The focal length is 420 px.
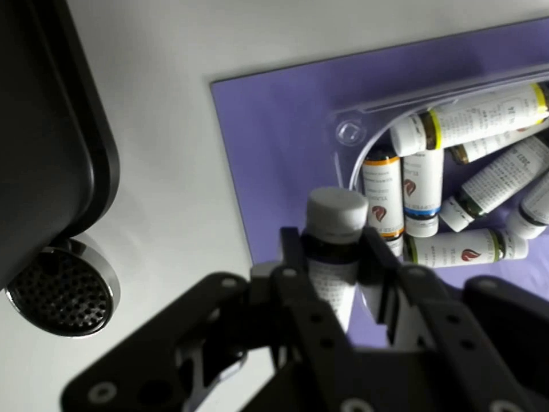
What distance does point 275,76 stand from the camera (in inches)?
10.64

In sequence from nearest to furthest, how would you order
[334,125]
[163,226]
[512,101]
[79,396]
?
[79,396] → [512,101] → [334,125] → [163,226]

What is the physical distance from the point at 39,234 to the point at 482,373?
0.836ft

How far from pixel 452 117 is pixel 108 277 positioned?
273 millimetres

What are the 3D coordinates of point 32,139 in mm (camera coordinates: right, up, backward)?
(-144, 39, -243)

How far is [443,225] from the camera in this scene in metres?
0.301

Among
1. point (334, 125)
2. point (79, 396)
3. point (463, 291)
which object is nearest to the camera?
point (79, 396)

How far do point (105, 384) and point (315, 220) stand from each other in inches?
4.06

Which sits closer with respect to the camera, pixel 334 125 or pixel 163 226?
pixel 334 125

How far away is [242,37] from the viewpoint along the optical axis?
26.2 centimetres

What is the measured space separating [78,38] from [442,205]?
0.870 feet

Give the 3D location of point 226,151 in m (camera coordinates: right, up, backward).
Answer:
(-0.034, 0.039, -0.296)

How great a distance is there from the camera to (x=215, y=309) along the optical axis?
10.7 centimetres

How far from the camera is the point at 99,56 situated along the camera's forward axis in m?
0.273

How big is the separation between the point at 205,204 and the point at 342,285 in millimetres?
171

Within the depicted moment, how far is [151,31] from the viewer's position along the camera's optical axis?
264 millimetres

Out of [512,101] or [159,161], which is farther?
[159,161]

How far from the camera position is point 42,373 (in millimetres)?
420

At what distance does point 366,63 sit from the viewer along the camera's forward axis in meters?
0.263

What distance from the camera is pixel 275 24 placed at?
0.844ft

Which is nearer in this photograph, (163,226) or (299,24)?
(299,24)

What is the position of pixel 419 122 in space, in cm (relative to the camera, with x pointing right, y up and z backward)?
(7.9, 4.5, -23.3)

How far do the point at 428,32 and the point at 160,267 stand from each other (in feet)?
0.852
